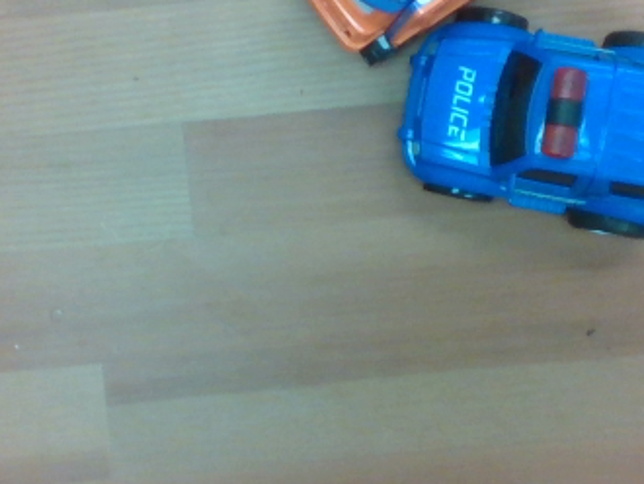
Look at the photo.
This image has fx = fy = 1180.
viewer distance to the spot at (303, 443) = 42.2 cm
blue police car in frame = Yes
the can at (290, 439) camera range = No can visible
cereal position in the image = Not in this picture
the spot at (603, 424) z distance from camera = 42.5 cm
